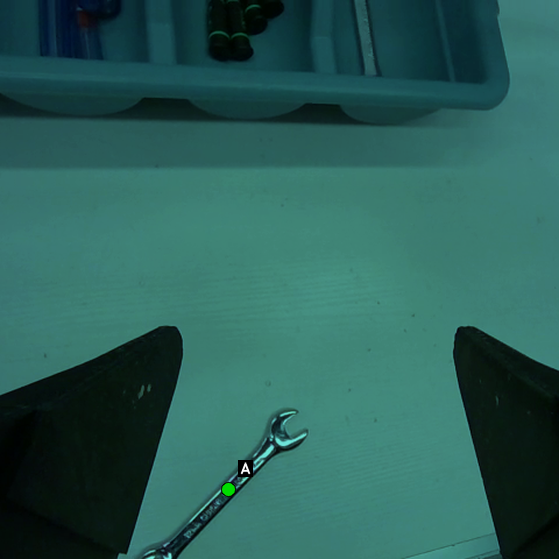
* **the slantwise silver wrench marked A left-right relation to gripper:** left
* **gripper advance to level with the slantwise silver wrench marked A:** 1 centimetre
